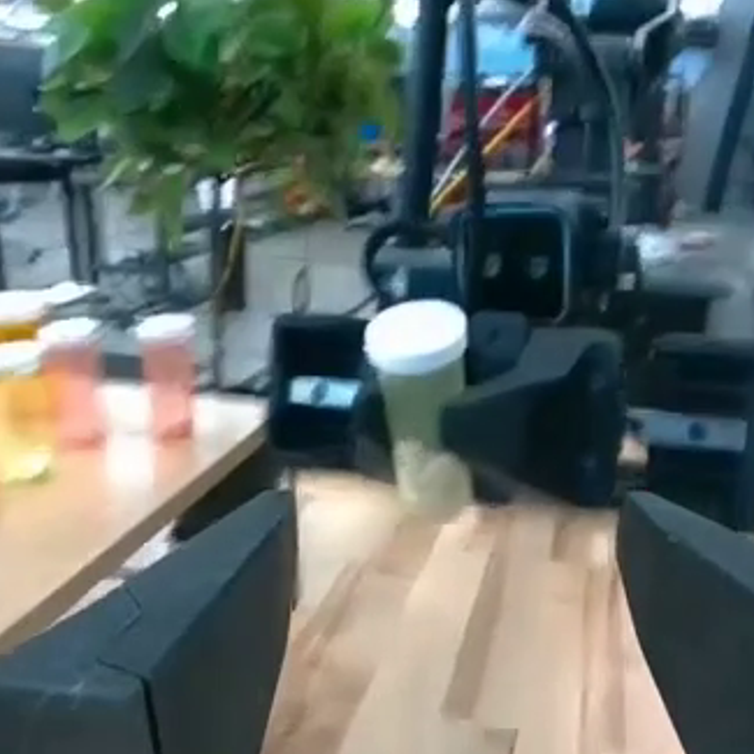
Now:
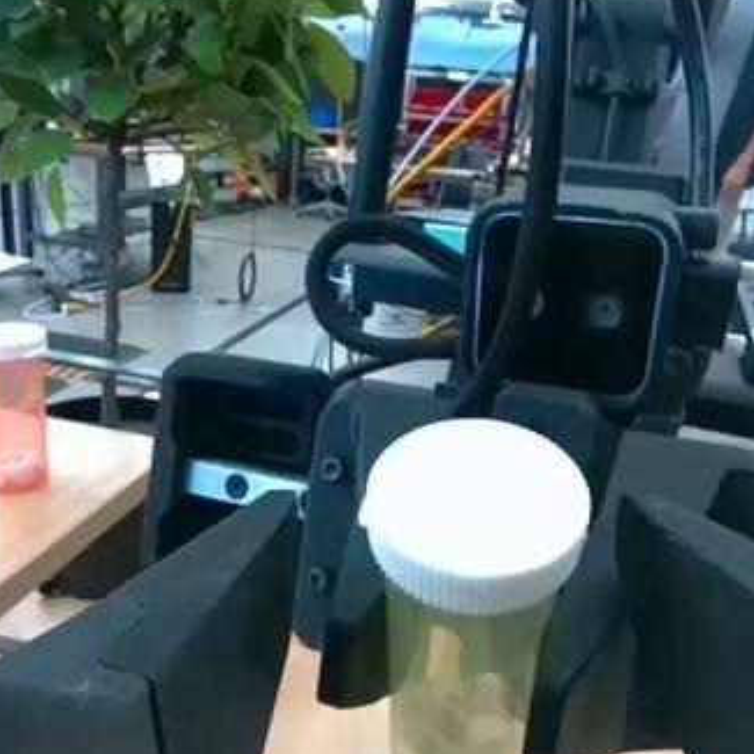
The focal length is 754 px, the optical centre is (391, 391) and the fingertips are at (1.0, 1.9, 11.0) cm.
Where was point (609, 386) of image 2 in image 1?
[545, 312]
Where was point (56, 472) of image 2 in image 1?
[198, 428]
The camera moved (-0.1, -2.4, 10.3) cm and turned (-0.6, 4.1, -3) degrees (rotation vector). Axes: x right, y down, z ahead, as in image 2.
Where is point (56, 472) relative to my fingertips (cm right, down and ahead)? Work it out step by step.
Same point in image 1: (198, 428)
Lens distortion: small
Without the rotation = (198, 428) rotated by (0.6, -4.1, 3) degrees = (138, 409)
Parallax in x = 138 - 56 = 82 px
Pixels from centre = 138 - 391 = -253 px
Depth = (focal length * move right - pixels from centre * move ahead) / parallax = (754 * (-0.1) - (-253) * 10.3) / 82 = (-75.4 - (-2605.9)) / 82 = 2530.5 / 82 = 30.9 cm
Right of the camera = (x - centre x) * depth / focal length = (56 - 391) * 30.9 / 754 = -13.7 cm
Down from the camera = (y - centre y) * depth / focal length = (472 - 391) * 30.9 / 754 = 3.3 cm
Offset = (right, down, depth) - fingertips = (-13.7, 3.3, 30.9) - (1.0, 1.9, 11.0) = (-14.7, 1.4, 19.9) cm
Between the fingers? no
